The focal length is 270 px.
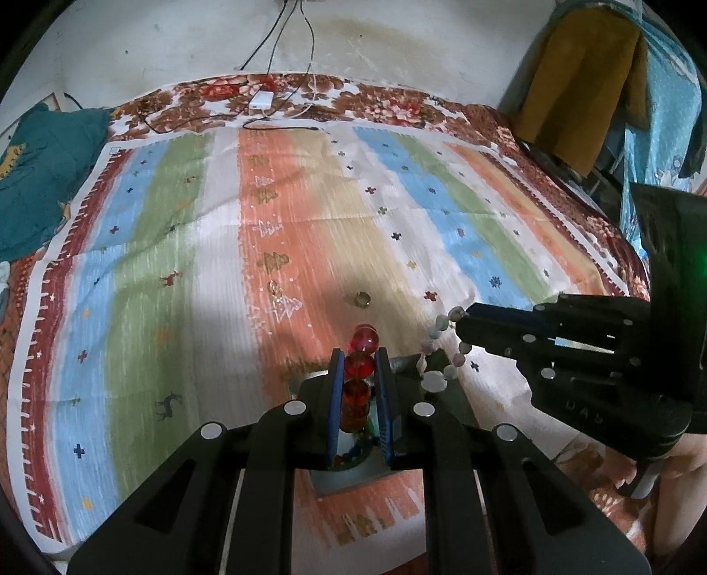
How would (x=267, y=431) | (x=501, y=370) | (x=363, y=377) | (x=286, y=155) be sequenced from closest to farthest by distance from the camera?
1. (x=267, y=431)
2. (x=363, y=377)
3. (x=501, y=370)
4. (x=286, y=155)

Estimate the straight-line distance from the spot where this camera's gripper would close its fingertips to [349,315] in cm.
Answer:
18.3

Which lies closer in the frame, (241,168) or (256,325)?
(256,325)

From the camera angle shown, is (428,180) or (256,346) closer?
(256,346)

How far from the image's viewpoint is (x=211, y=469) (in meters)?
0.05

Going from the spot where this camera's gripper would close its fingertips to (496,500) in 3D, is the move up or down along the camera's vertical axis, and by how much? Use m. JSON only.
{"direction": "down", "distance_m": 0.018}

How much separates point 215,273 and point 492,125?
126.1cm

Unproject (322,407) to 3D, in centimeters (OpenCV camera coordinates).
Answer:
(-1.1, 3.6, 7.9)

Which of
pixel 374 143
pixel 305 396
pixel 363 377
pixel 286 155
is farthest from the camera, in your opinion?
pixel 374 143

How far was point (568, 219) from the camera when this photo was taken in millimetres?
720

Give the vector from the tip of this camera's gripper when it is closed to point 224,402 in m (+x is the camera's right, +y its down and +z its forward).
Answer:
(-0.124, 0.067, 0.085)

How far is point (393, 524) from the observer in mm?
169

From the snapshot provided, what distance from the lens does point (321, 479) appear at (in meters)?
0.20

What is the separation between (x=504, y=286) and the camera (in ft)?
1.34

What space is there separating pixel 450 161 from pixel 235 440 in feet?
2.68

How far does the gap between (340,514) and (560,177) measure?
1.43m

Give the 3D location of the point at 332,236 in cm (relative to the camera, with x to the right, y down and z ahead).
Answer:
(-3.7, -8.0, 38.8)

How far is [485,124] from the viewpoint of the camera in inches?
37.50

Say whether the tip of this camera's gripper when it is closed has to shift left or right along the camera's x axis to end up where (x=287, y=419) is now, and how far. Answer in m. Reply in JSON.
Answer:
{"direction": "left", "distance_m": 0.020}

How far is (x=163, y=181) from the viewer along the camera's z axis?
0.39 meters

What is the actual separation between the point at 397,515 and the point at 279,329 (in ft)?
0.73

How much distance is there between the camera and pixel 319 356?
27.3cm

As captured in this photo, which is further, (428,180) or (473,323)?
(428,180)

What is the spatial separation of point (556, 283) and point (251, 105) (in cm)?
93.9

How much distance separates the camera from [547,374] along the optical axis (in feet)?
0.30

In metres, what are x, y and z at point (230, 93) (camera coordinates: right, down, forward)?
(-0.425, -0.663, 0.650)

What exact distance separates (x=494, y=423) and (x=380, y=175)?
47.5 cm
